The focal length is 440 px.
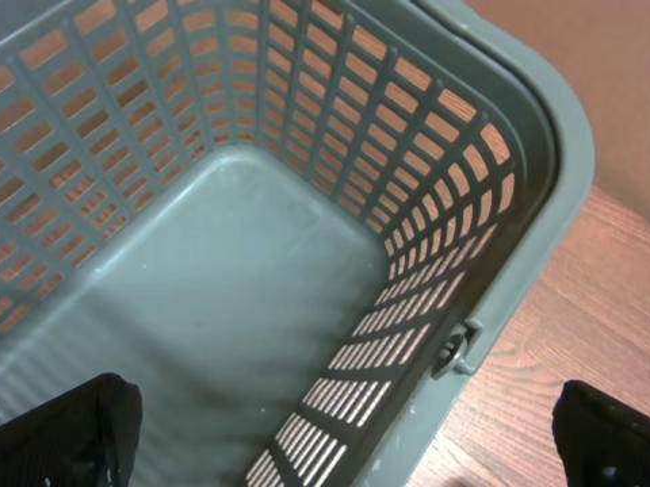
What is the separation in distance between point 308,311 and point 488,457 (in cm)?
23.3

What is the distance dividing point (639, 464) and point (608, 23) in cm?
51.1

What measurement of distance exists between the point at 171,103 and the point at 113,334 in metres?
0.216

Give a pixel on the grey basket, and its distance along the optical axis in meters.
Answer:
(545, 149), 0.218 meters

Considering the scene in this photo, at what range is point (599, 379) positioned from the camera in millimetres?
473

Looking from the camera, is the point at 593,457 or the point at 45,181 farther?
the point at 45,181

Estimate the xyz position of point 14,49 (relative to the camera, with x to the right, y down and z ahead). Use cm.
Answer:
(-16.6, -10.4, 24.0)

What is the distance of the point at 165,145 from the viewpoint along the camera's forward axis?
41.0 cm

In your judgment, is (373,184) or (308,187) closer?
(373,184)

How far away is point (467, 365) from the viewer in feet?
0.568

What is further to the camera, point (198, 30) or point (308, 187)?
point (308, 187)

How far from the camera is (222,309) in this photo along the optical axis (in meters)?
0.432

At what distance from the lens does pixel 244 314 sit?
0.433 metres

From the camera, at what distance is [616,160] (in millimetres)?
536

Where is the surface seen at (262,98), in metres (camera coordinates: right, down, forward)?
(-0.059, -0.136, 0.415)

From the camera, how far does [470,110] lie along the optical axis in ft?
0.896

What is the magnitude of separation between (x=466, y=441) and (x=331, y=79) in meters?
0.366

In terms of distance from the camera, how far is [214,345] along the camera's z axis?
421 mm
